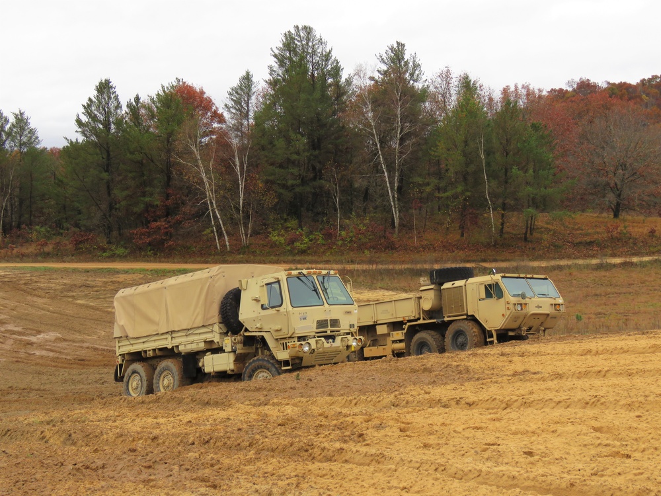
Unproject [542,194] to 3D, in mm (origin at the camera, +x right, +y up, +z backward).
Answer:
(13984, 3556, -42969)

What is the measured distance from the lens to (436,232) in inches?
1893

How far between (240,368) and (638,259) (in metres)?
31.9

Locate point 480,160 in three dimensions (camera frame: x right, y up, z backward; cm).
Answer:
(1050, 612, -4547)

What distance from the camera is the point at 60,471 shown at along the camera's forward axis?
26.9 ft

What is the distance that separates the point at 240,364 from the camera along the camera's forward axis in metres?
15.2

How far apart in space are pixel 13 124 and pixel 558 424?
6963 centimetres

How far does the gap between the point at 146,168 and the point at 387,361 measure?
3878 cm

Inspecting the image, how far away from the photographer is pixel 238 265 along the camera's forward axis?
54.2 ft

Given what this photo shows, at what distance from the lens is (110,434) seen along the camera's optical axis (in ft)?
32.0

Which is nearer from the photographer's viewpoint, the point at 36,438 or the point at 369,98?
the point at 36,438

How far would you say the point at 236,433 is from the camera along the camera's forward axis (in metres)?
8.98

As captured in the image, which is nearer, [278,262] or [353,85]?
[278,262]

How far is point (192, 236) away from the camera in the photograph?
5128cm

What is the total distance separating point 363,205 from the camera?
2078 inches

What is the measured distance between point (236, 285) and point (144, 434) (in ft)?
22.6

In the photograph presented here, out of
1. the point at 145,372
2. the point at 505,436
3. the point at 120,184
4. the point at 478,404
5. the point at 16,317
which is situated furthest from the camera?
the point at 120,184

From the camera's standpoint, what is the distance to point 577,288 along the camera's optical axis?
107ft

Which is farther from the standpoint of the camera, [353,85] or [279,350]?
[353,85]

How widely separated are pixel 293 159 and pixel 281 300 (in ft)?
108

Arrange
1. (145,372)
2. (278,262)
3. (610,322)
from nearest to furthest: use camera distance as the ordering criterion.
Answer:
1. (145,372)
2. (610,322)
3. (278,262)

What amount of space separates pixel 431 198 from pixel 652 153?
676 inches

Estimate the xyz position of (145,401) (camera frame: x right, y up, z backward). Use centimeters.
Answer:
(-385, -318, -1352)
